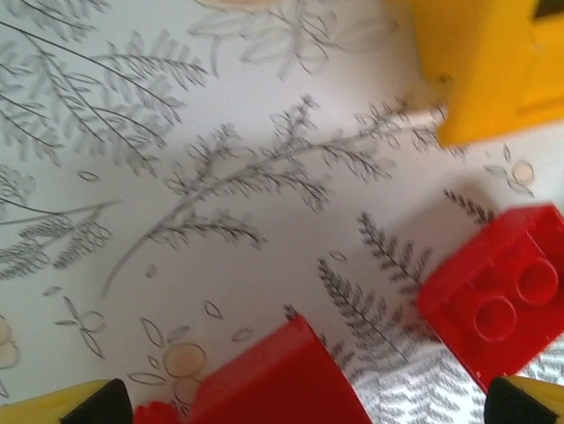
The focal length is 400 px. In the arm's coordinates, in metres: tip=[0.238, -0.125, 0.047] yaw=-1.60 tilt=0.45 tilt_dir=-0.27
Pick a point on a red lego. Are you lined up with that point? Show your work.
Red lego: pixel (275, 410)
Where the gripper would land: (305, 391)
Gap right in the picture ≈ -0.007 m
Gap up in the picture ≈ -0.004 m
Picture right, in the arm's axes = (cos(yaw), sin(yaw)) = (cos(-1.60), sin(-1.60)) = (-0.029, -1.000)
Picture up, in the arm's axes = (-sin(yaw), cos(yaw)) = (1.000, -0.029)
Move = gap right · picture right + gap up · picture up = -0.007 · (-0.029, -1.000) + (-0.004) · (1.000, -0.029) = (-0.004, 0.007) m
Target = tip + move = (0.238, -0.125) + (-0.004, 0.007) = (0.234, -0.118) m
Distance to move = √((-0.004)² + 0.007²) = 0.008 m
Lined up (within 0.02 m)? 0.008 < 0.02, so yes
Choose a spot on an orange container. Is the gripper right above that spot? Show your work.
Orange container: pixel (504, 61)
Where the gripper would land: (305, 391)
Gap right in the picture ≈ 0.041 m
Gap up in the picture ≈ 0.073 m
Picture right, in the arm's axes = (cos(yaw), sin(yaw)) = (cos(-1.60), sin(-1.60)) = (-0.029, -1.000)
Picture up, in the arm's axes = (-sin(yaw), cos(yaw)) = (1.000, -0.029)
Move = gap right · picture right + gap up · picture up = 0.041 · (-0.029, -1.000) + 0.073 · (1.000, -0.029) = (0.072, -0.043) m
Target = tip + move = (0.238, -0.125) + (0.072, -0.043) = (0.310, -0.168) m
Distance to move = √(0.072² + (-0.043)²) = 0.084 m
Lined up (within 0.02 m)? 0.084 ≥ 0.02, so no
